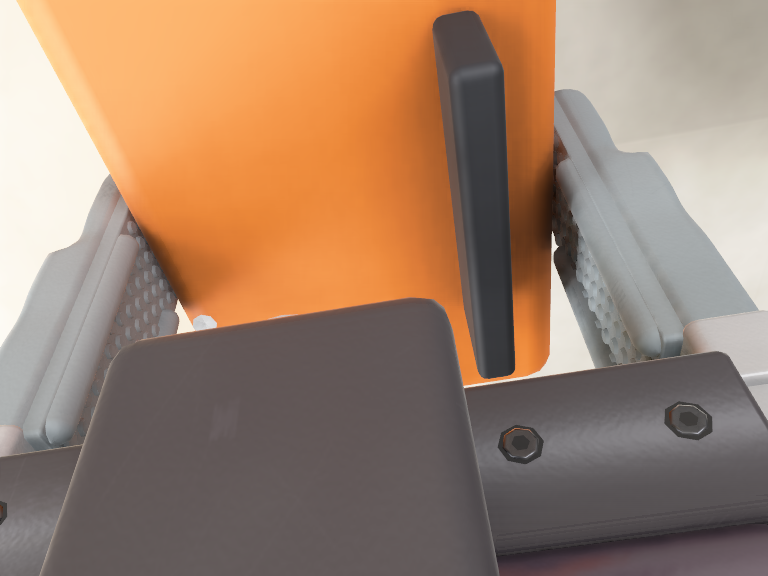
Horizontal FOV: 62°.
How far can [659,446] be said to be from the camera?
0.066 meters

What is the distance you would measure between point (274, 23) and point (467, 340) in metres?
0.089

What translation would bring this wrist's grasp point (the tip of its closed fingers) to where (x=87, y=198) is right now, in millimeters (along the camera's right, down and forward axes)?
(-139, -18, 161)

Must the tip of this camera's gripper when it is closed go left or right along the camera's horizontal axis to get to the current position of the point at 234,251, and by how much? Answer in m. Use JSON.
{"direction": "left", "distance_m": 0.024}

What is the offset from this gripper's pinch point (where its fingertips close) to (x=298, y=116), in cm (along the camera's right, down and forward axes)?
(-0.7, -0.5, -3.9)

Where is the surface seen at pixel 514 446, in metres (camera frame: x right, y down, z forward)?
(0.014, 0.017, 0.068)

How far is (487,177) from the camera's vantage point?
3.96 inches

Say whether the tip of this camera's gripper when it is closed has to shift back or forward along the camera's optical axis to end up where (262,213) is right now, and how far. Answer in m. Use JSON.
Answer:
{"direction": "back", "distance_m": 0.025}

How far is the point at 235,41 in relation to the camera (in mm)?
107

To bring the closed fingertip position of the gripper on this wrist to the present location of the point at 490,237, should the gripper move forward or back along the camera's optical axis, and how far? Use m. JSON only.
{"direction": "back", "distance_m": 0.047}

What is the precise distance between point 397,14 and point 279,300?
6.9 cm

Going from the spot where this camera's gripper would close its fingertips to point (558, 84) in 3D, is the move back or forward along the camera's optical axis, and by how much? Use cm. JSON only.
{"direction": "forward", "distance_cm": 93.0}

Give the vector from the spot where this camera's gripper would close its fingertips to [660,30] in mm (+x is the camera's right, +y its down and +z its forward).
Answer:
(456, -390, 877)

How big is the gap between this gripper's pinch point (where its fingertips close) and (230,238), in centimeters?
3.6

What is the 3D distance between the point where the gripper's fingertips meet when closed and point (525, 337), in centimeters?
5.9

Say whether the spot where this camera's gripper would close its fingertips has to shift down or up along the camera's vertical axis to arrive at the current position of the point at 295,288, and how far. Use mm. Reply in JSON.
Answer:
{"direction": "down", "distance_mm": 27}

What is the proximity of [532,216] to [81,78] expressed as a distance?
9.0cm

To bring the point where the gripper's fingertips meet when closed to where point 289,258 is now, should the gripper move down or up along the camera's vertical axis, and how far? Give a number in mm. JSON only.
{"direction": "down", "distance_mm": 20}

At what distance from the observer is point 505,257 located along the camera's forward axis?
11.2 cm

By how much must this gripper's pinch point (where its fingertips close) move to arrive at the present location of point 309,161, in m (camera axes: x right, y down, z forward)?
(-0.006, 0.002, -0.033)
